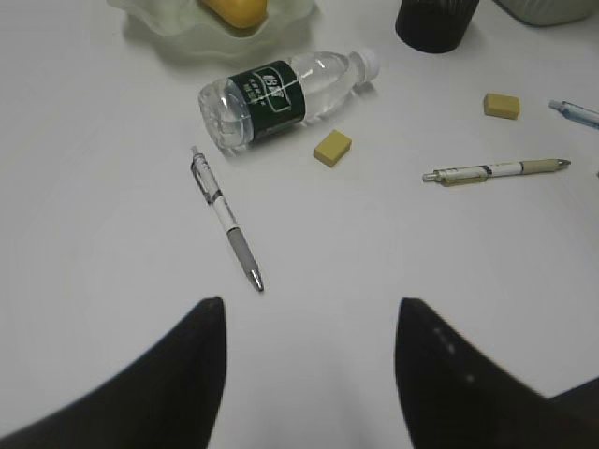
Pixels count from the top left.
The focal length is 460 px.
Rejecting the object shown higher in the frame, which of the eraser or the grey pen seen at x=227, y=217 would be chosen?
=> the grey pen
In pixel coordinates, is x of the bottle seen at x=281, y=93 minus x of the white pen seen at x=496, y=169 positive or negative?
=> negative
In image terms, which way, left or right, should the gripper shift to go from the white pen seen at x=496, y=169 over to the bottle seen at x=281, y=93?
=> left
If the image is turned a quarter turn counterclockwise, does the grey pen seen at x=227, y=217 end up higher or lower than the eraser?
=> lower
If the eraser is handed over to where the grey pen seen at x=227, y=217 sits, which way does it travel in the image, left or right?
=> left
